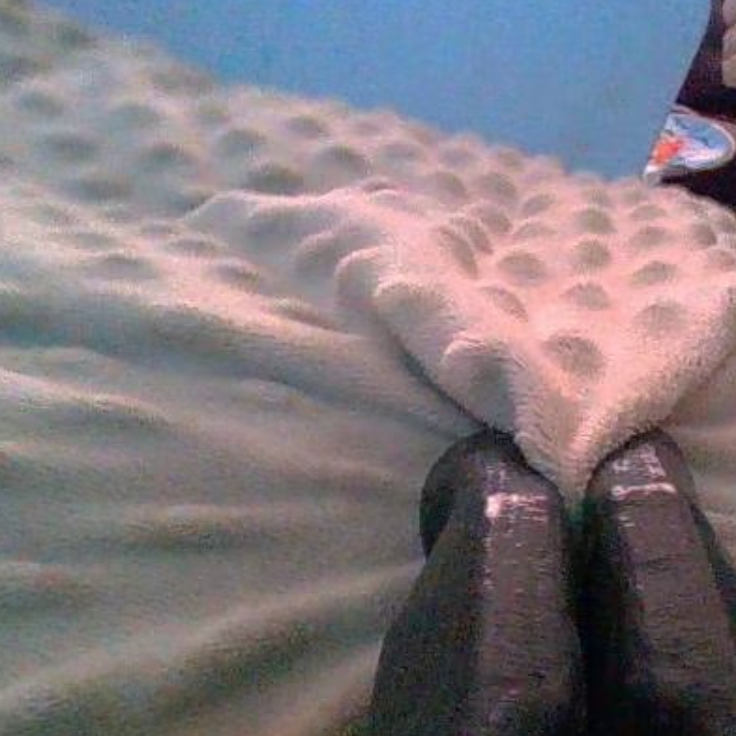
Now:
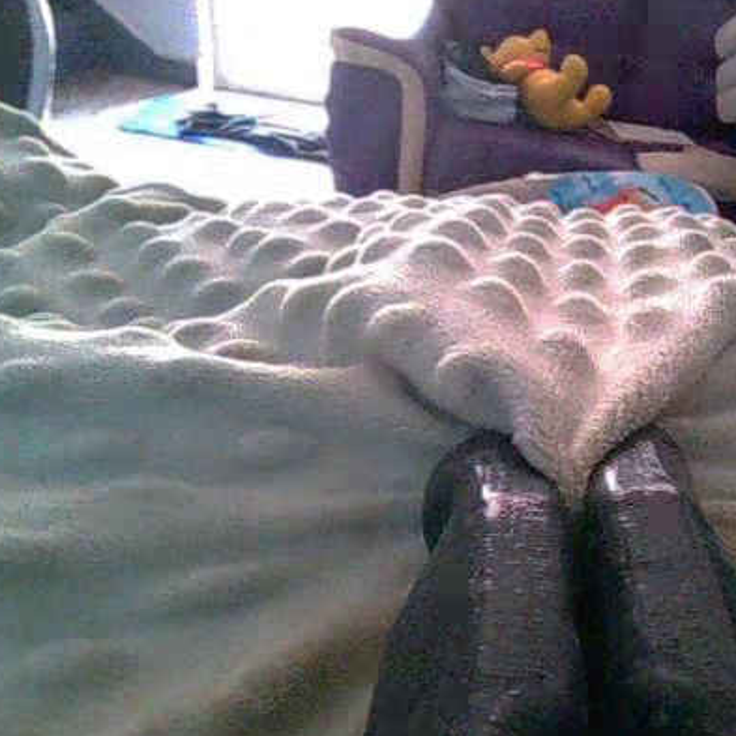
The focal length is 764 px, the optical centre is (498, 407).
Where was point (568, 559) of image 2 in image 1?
on the gripper
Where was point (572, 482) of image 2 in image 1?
moved
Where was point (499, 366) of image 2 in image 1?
moved
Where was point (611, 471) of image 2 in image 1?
moved
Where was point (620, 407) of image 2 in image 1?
moved
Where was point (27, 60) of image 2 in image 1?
out of view
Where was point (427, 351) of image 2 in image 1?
moved
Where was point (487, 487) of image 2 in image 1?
moved
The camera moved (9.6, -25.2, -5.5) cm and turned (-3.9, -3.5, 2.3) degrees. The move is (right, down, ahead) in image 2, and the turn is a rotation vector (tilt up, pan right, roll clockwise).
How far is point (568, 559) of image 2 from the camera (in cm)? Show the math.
Match in image 1: it moves with the camera, so can't triangulate
Depth by eye ≈ 6.9 cm
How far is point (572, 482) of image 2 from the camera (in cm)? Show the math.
Match in image 1: it moved, so can't triangulate
Depth by eye ≈ 8.1 cm
